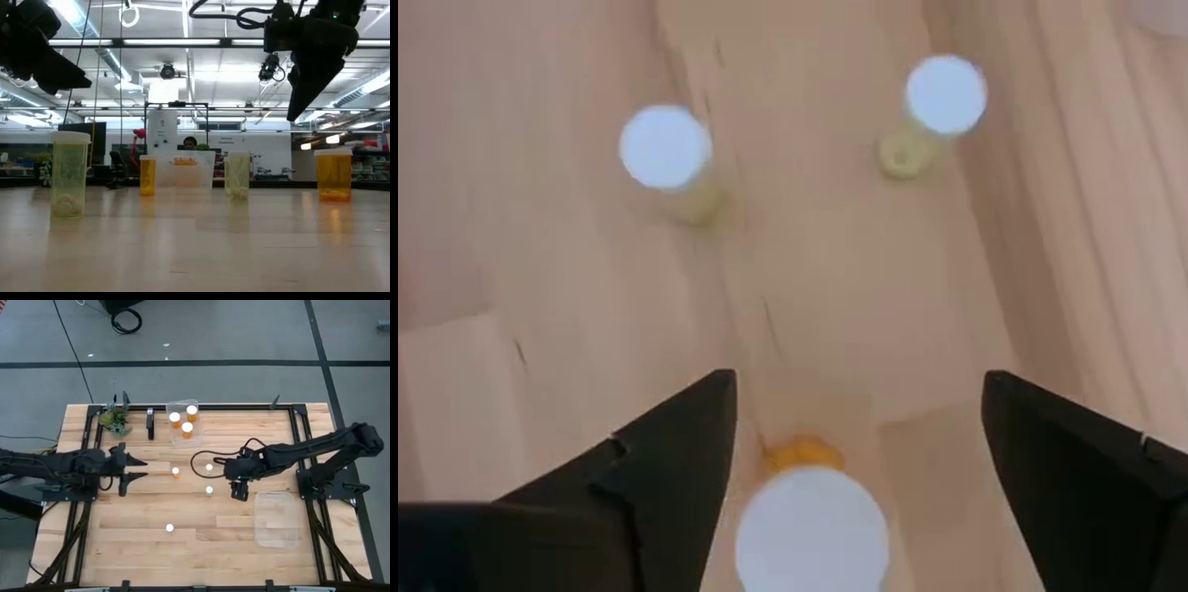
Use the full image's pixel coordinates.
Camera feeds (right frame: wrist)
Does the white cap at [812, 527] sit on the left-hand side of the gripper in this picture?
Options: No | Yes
Yes
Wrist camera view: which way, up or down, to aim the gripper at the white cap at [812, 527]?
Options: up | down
down
